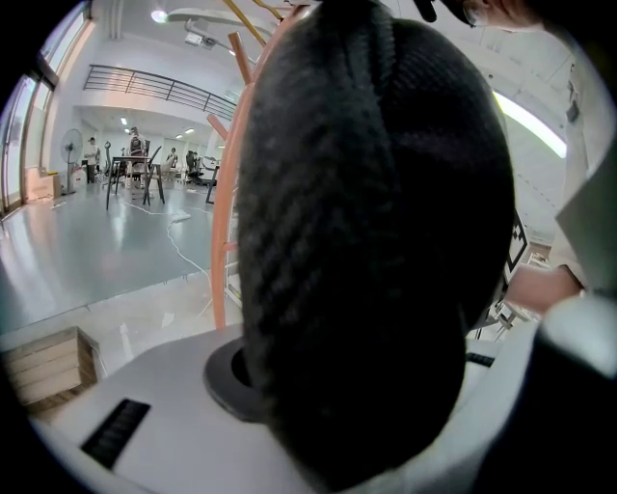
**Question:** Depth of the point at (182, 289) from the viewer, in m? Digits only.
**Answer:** 0.773

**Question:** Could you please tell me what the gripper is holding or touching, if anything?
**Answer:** Possibly a dark, textured fabric-like object

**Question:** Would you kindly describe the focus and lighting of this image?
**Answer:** The room is brightly lit, but the large dark shape up close is blurry and the fisheye view has dark corners.

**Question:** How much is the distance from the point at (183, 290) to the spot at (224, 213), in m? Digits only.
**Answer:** 0.953

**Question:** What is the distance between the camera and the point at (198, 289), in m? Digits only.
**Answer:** 0.879

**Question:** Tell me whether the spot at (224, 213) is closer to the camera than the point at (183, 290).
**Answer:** yes

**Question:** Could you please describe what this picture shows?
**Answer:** A fisheye view shows a large black textured object close to the camera above a pale surface, with an orange-brown stand behind it and a bright, spacious room with a railed balcony, tables and people in the background.

